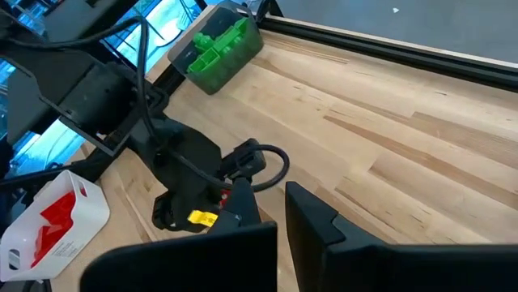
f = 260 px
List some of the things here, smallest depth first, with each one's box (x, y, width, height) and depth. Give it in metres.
1. white plastic bin: [0, 170, 109, 111]; 0.522 m
2. green plastic object: [187, 18, 76, 76]; 0.553 m
3. red plastic object: [31, 191, 44, 77]; 0.557 m
4. clear plastic bin: [168, 1, 95, 94]; 0.565 m

